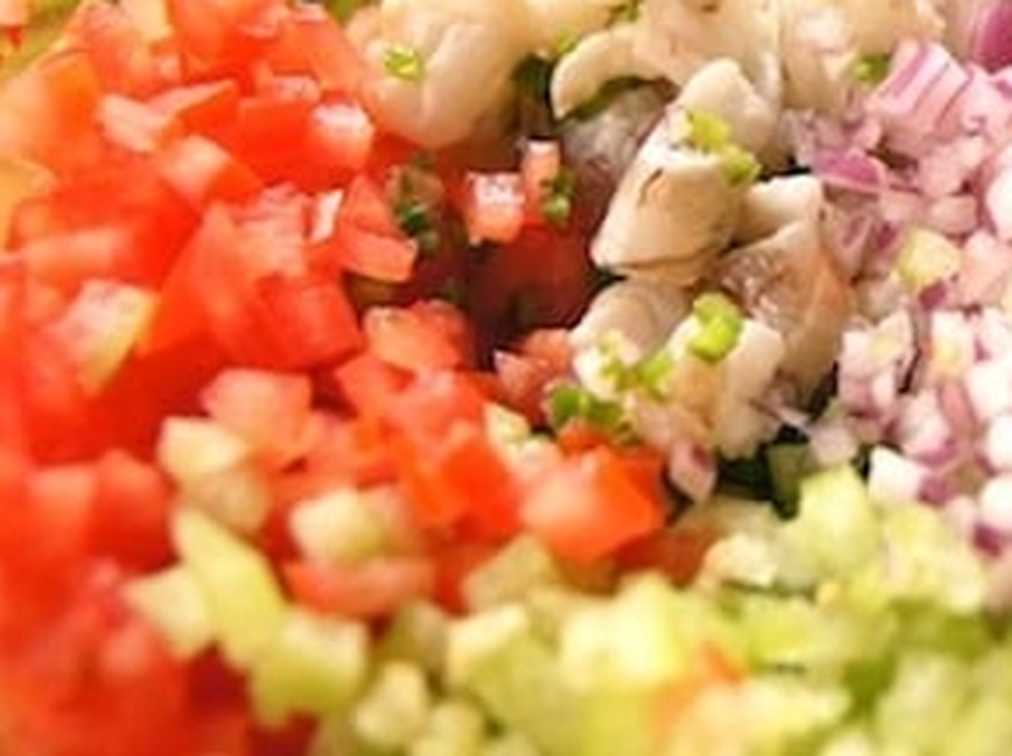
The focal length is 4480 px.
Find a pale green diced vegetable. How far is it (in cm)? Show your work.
Position in the image: (232, 586)
Endpoints: (183, 505), (264, 649)
Size in the image = √((264 − 183)² + (649 − 505)²) = 165 px
Physical size ≈ 1.5 cm
Depth = focal length × physical size ÷ size in the image = 4480 × 1.5 ÷ 165 = 40.7 cm
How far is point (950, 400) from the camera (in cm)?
43.8
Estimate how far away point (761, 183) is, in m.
0.468
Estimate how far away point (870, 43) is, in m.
0.481
